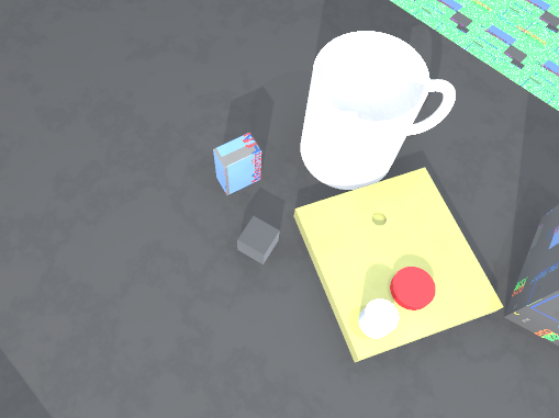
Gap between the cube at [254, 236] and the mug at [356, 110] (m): 0.07
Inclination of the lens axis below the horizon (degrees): 66
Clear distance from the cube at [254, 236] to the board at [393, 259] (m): 0.02
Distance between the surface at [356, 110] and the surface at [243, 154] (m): 0.15
